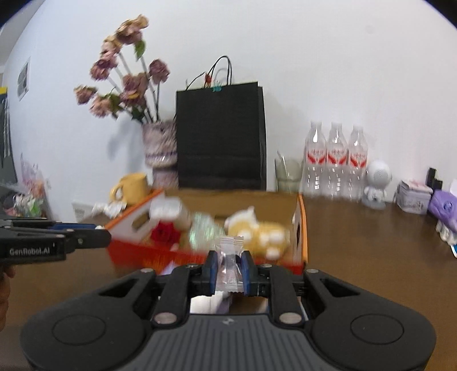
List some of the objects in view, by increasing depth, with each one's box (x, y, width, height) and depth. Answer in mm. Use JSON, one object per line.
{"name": "orange cardboard box", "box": [106, 189, 202, 85], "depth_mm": 304}
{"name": "yellow plush toy", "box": [224, 207, 66, 54], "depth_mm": 338}
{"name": "red rose", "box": [151, 222, 30, 23], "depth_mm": 385}
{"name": "white mini fan", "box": [362, 160, 30, 49], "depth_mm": 489}
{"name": "clear plastic bottle", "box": [343, 125, 25, 76], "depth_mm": 504}
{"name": "clear plastic bottle", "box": [322, 122, 26, 75], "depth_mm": 526}
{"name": "clear plastic bottle", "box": [302, 121, 24, 75], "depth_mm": 546}
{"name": "black paper bag", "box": [176, 82, 90, 108], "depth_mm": 567}
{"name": "yellow mug", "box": [110, 173, 40, 33], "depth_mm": 612}
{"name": "flower vase", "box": [142, 120, 36, 68], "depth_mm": 621}

